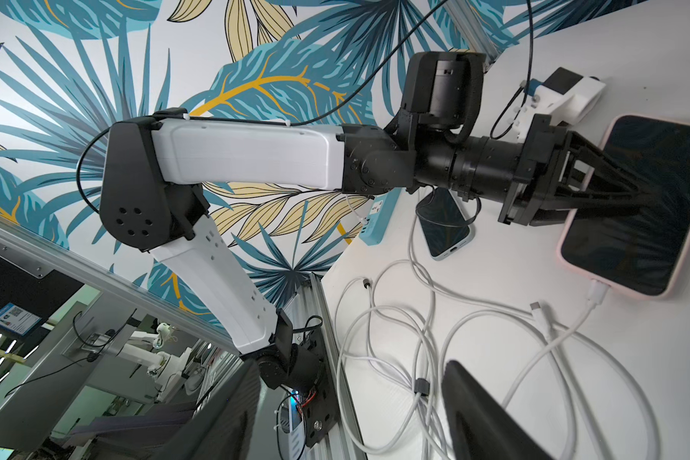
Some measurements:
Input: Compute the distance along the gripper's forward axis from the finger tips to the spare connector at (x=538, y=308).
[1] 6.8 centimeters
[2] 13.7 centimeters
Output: 2
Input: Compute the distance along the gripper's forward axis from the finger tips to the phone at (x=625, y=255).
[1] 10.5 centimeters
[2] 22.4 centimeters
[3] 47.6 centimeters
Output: 1
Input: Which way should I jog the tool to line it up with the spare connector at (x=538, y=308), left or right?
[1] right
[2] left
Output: 1
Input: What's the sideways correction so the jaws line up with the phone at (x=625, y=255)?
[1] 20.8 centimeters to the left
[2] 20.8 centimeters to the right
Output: 2
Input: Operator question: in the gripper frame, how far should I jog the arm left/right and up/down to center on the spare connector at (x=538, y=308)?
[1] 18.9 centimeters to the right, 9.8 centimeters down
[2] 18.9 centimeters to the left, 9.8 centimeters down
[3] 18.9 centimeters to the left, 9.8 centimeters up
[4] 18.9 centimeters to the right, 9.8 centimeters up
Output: 1
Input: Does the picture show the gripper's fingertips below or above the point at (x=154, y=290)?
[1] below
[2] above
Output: 1
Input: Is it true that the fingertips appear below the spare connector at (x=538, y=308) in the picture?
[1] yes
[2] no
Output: 1
